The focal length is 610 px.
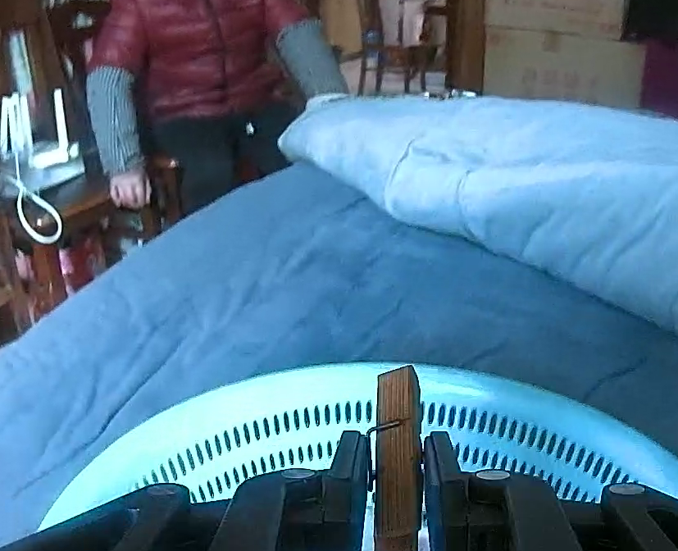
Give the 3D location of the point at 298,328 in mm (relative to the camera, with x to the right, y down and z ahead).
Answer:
(-44, 57, 661)

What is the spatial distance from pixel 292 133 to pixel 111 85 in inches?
20.60

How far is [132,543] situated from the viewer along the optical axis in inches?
3.09

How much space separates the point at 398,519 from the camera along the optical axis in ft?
0.414

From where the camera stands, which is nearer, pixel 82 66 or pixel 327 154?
pixel 327 154

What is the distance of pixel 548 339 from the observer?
25.33 inches

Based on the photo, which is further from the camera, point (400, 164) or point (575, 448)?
point (400, 164)

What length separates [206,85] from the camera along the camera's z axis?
1.539 meters

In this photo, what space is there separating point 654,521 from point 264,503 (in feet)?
0.196

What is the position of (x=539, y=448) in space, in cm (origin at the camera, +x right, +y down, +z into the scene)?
(13.1, 11.4, 37.6)

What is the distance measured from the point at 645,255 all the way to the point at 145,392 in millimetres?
557

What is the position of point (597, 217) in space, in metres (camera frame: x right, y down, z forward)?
(0.299, -0.070, 0.669)

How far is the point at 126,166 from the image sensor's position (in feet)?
4.649

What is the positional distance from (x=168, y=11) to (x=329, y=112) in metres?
0.591

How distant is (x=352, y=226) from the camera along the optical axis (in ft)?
2.992

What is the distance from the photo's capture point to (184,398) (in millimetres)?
560

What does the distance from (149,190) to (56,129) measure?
1.163 ft

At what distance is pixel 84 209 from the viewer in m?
1.374

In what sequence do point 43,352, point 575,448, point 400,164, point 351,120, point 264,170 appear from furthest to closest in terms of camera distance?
point 264,170 → point 351,120 → point 400,164 → point 43,352 → point 575,448

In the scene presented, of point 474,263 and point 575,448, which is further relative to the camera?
point 474,263

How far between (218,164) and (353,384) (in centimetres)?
129.9

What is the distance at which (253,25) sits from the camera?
149.6 cm

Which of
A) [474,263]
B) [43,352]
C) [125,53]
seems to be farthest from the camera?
[125,53]
